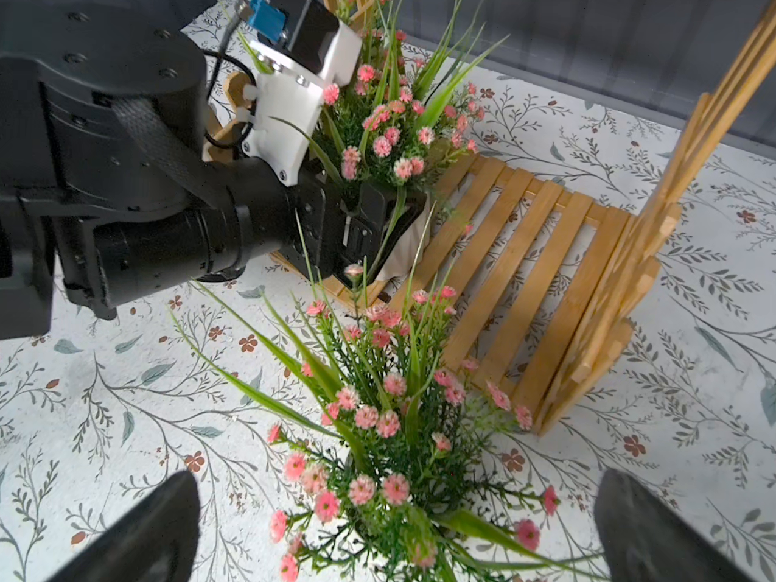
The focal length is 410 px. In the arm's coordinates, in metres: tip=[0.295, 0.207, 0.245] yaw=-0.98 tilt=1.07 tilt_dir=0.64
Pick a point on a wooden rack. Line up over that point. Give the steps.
Wooden rack: at (557, 357)
Going straight down, the gripper lands at: (423, 526)
Error right in the picture ≈ 0.105 m
Error up in the picture ≈ 0.120 m
Picture right, in the arm's axes = (cos(yaw), sin(yaw)) = (cos(-0.98), sin(-0.98)) = (0.557, -0.830)
Picture up, in the arm's axes = (-sin(yaw), cos(yaw)) = (0.830, 0.557)
Move = error right × picture right + error up × picture up = 0.105 × (0.557, -0.830) + 0.120 × (0.830, 0.557) = (0.158, -0.020) m
Target = tip + move = (0.295, 0.207) + (0.158, -0.020) = (0.453, 0.187) m
Length of the move = √(0.158² + (-0.020)²) = 0.159 m
Already lined up (within 0.02 m)? 0.159 ≥ 0.02, so no
